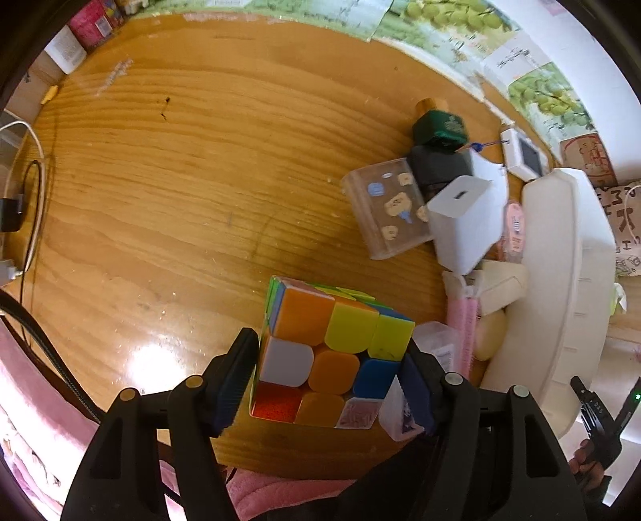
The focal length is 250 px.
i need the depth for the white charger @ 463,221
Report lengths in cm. About 13.8 cm.
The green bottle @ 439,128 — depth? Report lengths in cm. About 14.9 cm.
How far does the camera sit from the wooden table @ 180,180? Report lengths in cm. About 15.3 cm.
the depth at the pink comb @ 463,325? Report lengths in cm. About 17.1 cm.
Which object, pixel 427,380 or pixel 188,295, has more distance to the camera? Pixel 188,295.
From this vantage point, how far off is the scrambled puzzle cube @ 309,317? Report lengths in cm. About 8.5 cm.
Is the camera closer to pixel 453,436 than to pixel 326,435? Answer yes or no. Yes.
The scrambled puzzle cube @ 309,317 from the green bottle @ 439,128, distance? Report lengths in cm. About 16.7 cm.
